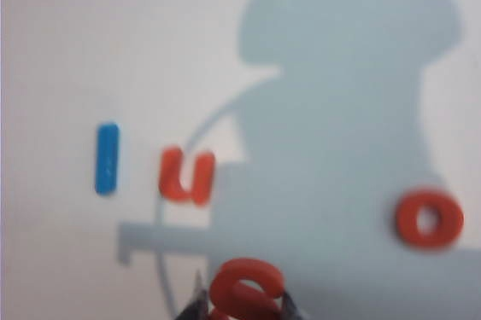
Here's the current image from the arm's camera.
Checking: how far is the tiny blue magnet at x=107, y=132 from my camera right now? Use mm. 164 mm
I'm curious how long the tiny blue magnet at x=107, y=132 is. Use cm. 3.0 cm
